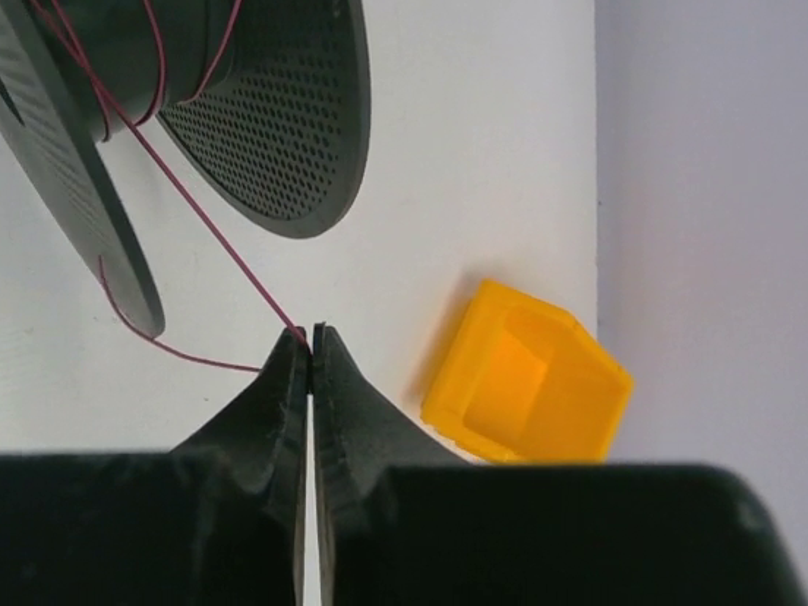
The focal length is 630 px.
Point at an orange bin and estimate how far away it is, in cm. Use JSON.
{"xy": [523, 379], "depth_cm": 56.6}
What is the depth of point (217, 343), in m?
0.383
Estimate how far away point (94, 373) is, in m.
0.340
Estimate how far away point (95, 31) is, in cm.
15.6
